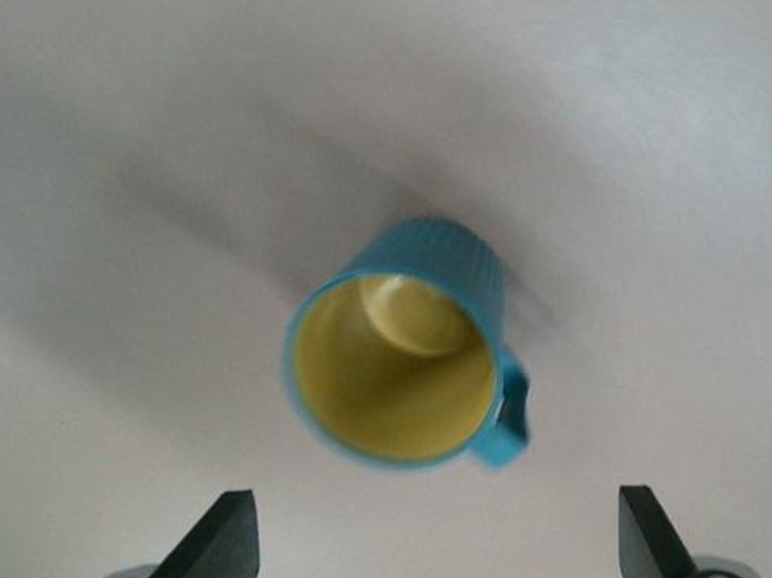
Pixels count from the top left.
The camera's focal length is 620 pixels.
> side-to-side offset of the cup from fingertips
2.5 centimeters left
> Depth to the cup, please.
29.9 centimeters
